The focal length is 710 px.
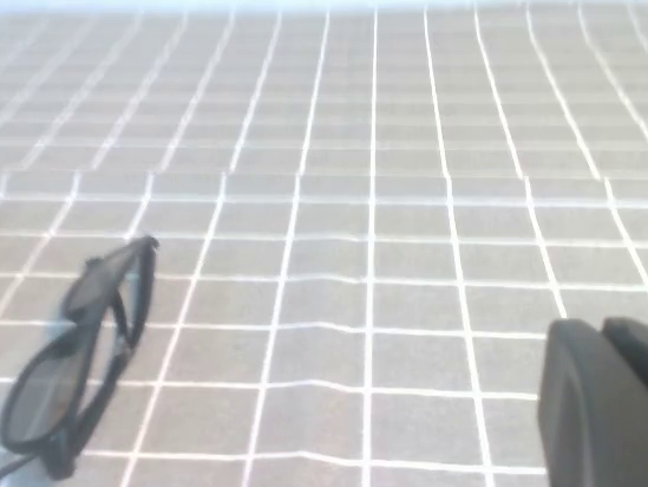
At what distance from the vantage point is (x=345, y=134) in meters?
0.55

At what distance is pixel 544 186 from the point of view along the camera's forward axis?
47.7 centimetres

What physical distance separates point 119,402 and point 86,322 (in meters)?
0.04

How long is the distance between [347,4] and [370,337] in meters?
0.53

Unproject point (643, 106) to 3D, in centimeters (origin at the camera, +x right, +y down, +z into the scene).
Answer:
(25.4, -10.8, 57.2)

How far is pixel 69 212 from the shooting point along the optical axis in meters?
0.46

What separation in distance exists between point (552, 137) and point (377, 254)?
20.2cm

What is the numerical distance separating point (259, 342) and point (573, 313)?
0.533ft

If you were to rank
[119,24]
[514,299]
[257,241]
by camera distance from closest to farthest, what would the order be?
[514,299]
[257,241]
[119,24]

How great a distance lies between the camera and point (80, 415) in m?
0.32

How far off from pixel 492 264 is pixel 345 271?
8.4 cm

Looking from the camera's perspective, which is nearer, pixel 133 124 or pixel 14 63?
pixel 133 124

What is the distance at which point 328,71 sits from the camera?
650 mm

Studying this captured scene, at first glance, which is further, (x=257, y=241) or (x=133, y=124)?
(x=133, y=124)

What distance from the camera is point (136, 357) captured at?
1.146ft

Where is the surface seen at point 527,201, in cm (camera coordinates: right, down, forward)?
(13.1, -2.7, 46.2)

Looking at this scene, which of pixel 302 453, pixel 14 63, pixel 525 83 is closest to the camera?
pixel 302 453

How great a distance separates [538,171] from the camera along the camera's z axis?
19.41 inches

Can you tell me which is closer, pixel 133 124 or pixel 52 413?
pixel 52 413

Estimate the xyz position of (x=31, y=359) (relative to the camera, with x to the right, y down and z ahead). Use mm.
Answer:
(-141, 56, 349)

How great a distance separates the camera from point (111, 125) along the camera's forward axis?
56.6cm

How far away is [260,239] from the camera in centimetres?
43.2

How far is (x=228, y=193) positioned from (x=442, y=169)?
0.15 meters
